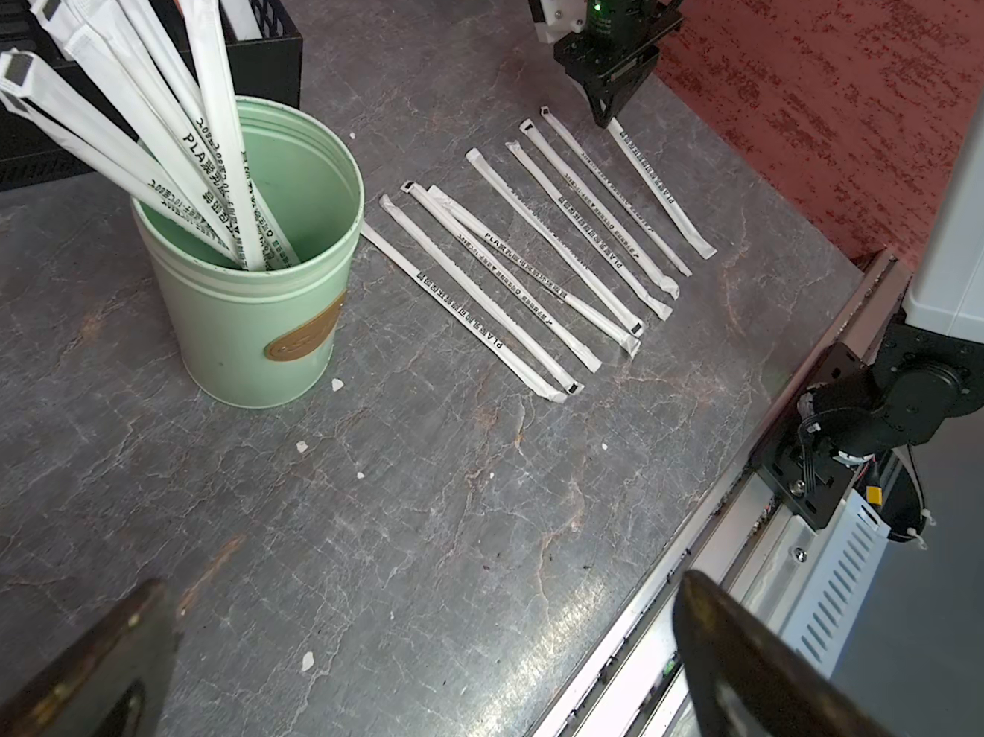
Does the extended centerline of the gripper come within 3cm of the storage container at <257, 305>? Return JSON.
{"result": false}
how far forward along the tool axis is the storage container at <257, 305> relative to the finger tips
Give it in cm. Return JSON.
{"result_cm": 14.8}
